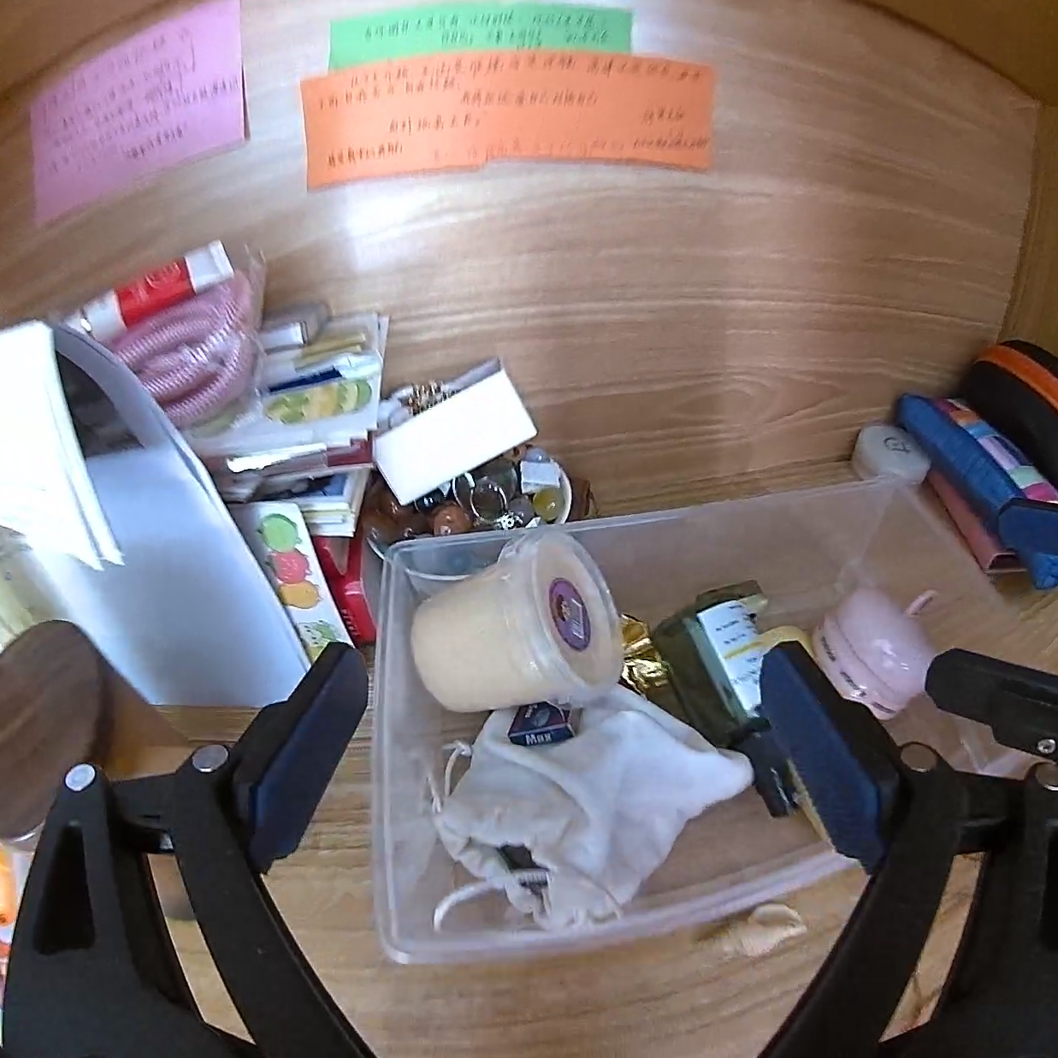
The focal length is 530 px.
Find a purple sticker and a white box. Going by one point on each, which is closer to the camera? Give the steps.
Purple sticker: at (571, 616), depth ≈ 18.9 cm
White box: at (455, 444), depth ≈ 22.8 cm
Depths: 18.9 < 22.8
Closer to the camera: purple sticker
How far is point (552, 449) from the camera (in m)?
0.322
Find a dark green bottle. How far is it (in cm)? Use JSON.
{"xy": [716, 653], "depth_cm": 17.9}
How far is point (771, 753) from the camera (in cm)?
16.8
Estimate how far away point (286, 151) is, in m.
0.183
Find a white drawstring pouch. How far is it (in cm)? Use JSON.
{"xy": [592, 799], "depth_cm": 14.1}
